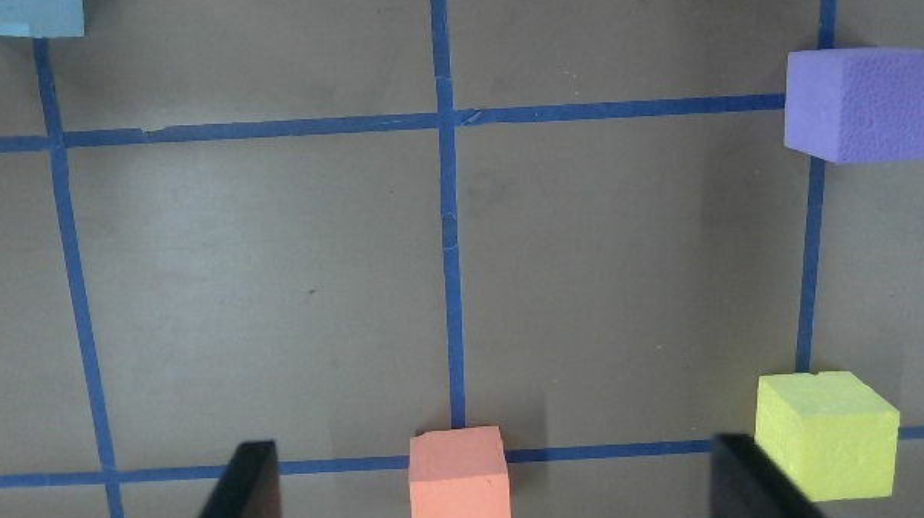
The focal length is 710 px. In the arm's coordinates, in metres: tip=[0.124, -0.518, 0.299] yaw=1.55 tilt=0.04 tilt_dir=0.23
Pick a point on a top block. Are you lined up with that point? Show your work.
Top block: at (854, 101)
Spot straight below the gripper: (452, 215)
Error right in the picture: about 0.215 m
Error up in the picture: about 0.069 m
Picture right, in the arm's axes = (cos(yaw), sin(yaw)) = (cos(1.55), sin(1.55)) = (0.021, 1.000)
Picture up, in the arm's axes = (-sin(yaw), cos(yaw)) = (-1.000, 0.021)
Move = error right * picture right + error up * picture up = 0.215 * (0.021, 1.000) + 0.069 * (-1.000, 0.021) = (-0.064, 0.216) m
Goal = tip + move = (0.124, -0.518) + (-0.064, 0.216) = (0.060, -0.302) m
Distance to move = sqrt((-0.064)^2 + 0.216^2) = 0.225 m
Lined up (within 0.02 m)? 0.225 >= 0.02, so no
